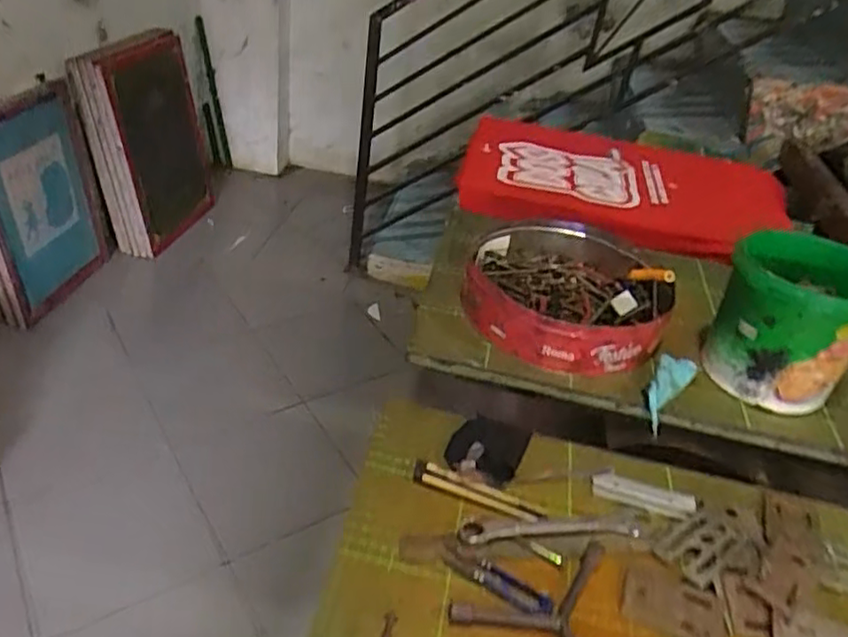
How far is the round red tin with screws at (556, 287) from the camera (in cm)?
88.8
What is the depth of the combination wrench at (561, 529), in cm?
61.5
